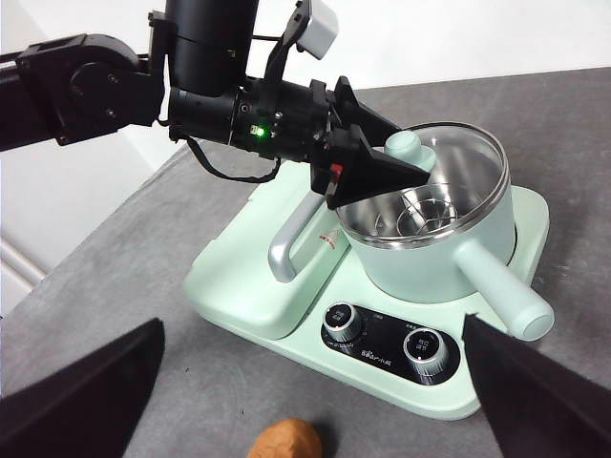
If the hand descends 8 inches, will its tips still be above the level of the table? yes
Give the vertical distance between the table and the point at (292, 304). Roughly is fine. 3 inches
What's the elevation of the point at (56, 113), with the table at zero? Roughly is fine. 13 inches
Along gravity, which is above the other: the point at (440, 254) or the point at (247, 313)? the point at (440, 254)
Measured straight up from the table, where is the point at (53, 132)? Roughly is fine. 13 inches
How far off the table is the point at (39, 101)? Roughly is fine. 13 inches
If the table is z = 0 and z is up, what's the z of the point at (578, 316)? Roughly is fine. 0 inches
